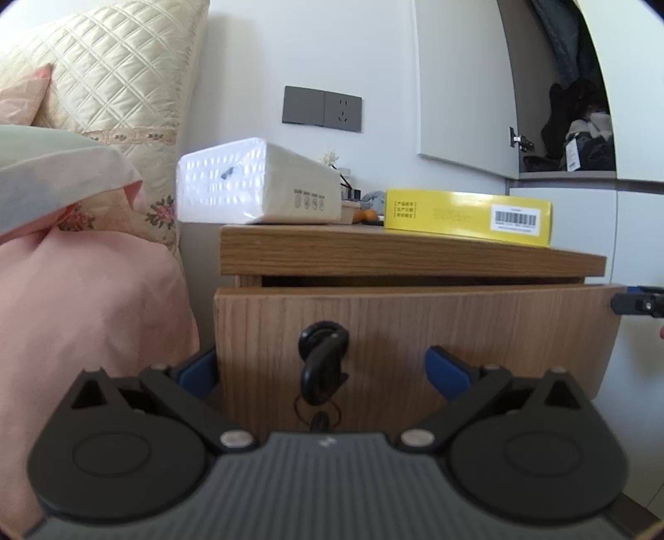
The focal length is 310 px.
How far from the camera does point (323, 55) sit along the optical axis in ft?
1.83

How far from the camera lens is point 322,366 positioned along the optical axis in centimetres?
11.4

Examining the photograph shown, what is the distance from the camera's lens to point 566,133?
2.212 ft

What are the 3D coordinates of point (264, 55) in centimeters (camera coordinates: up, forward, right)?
(47.4, 52.2, -14.1)

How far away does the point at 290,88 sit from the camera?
555 millimetres

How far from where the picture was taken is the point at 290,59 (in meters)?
0.54

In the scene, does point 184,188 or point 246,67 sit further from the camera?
point 246,67

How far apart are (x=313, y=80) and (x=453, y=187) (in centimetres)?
42.9

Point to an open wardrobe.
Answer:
(581,125)

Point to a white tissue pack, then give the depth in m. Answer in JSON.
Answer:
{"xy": [257, 191], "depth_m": 0.189}

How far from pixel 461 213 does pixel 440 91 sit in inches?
22.49

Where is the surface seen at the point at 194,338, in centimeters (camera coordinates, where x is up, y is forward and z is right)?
(-7.7, 35.0, -16.7)

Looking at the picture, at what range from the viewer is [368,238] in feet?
0.56

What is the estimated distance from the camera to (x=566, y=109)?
2.195ft

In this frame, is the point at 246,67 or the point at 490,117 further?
the point at 490,117

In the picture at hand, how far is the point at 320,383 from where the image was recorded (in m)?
0.11

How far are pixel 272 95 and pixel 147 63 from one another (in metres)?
0.27

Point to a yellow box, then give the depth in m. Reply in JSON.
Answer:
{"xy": [469, 214], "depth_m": 0.249}

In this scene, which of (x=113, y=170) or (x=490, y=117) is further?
(x=490, y=117)

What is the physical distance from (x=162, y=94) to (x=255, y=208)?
387 millimetres
